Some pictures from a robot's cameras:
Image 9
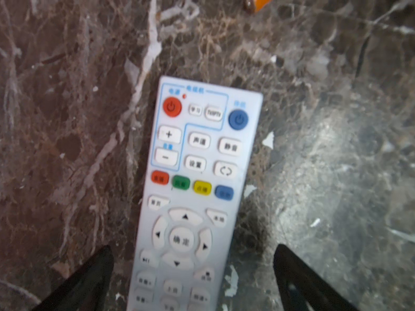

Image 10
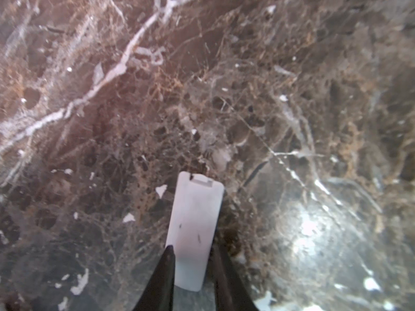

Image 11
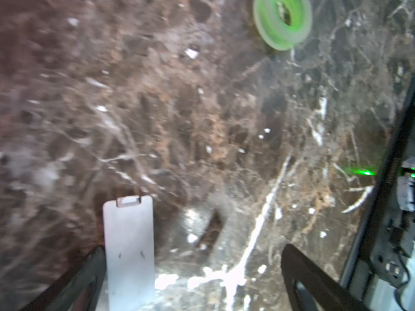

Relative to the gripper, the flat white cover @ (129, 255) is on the left.
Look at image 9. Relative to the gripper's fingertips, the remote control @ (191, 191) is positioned zero centimetres to the right, three centimetres up and one centimetre forward.
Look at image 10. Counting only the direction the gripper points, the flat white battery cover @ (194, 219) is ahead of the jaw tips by one centimetre.
